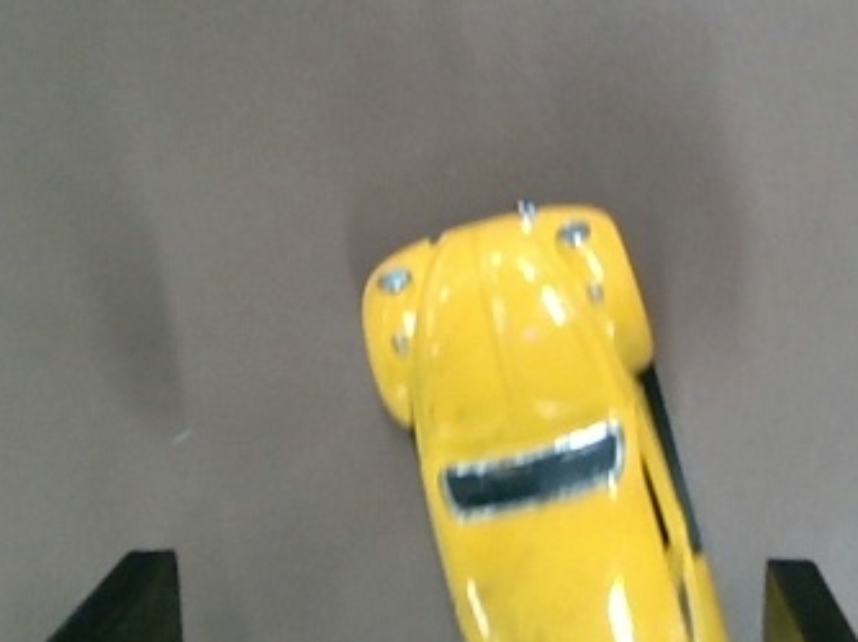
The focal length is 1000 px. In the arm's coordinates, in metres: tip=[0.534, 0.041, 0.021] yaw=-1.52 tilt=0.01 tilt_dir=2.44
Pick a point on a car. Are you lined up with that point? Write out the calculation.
Car: pixel (545, 484)
Spot straight below the gripper: (480, 578)
Error right in the picture: about 0.011 m
Error up in the picture: about 0.019 m
Picture right, in the arm's axes = (cos(yaw), sin(yaw)) = (cos(-1.52), sin(-1.52)) = (0.051, -0.999)
Picture up, in the arm's axes = (-sin(yaw), cos(yaw)) = (0.999, 0.051)
Move = error right * picture right + error up * picture up = 0.011 * (0.051, -0.999) + 0.019 * (0.999, 0.051) = (0.020, -0.010) m
New position = tip + move = (0.534, 0.041) + (0.020, -0.010) = (0.554, 0.031) m
Distance to move = sqrt(0.020^2 + (-0.010)^2) = 0.022 m
Lined up (within 0.02 m)? 0.022 >= 0.02, so no
